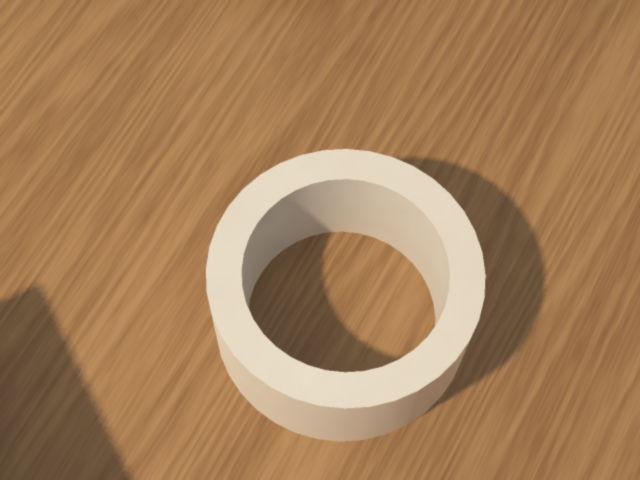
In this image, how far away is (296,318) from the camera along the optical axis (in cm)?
44.1

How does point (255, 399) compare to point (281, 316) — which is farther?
point (281, 316)

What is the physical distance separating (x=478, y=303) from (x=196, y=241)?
0.126 meters

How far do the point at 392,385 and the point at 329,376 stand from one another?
22 mm

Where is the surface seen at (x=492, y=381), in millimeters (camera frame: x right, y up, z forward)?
(68, -56, 431)

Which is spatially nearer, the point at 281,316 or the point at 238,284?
the point at 238,284

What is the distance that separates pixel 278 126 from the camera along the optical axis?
477mm

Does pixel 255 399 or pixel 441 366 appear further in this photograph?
pixel 255 399

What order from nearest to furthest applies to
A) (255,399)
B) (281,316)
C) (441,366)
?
(441,366)
(255,399)
(281,316)

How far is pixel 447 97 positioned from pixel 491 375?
5.05 inches

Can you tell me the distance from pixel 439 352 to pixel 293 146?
130 mm

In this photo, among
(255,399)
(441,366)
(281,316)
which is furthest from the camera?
(281,316)

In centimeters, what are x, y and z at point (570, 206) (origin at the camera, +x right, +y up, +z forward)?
(10.6, 1.4, 46.3)

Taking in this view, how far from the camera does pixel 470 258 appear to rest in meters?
0.401

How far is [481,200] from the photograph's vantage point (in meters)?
0.464

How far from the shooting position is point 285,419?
1.347ft

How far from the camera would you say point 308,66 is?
1.607ft

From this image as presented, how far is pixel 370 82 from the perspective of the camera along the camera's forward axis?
487 millimetres

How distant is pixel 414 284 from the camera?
0.448 m

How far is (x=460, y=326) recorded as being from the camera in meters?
0.390

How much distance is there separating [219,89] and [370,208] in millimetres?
99

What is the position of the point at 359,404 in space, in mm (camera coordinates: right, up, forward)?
(14, -57, 378)

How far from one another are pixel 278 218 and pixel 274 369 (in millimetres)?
67
